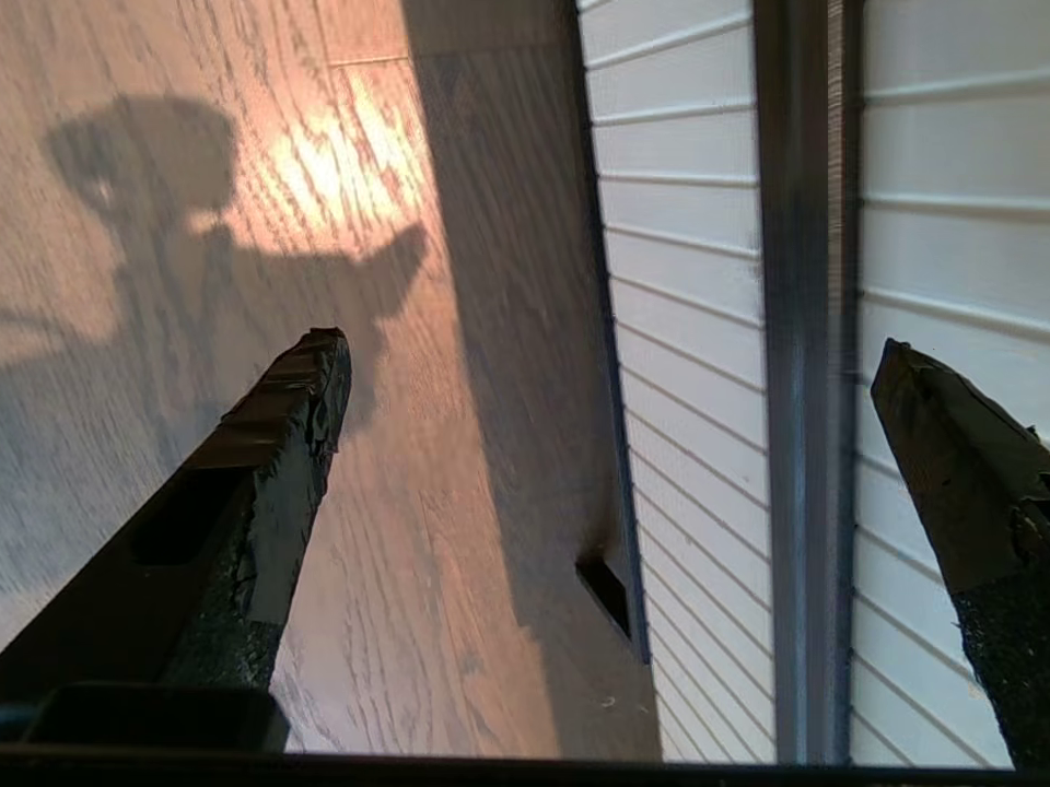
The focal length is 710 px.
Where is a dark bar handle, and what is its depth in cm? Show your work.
Pixel: (798, 383)
Opposite edges: (766, 381), (859, 381)
Size in pixels = 859 - 766 = 93 px
Actual size ≈ 2.5 cm
Depth = focal length · actual size / size in pixels = 710 · 2.5 / 93 = 19.1 cm
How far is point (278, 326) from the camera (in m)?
0.40
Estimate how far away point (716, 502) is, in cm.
27.2
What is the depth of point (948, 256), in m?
0.14
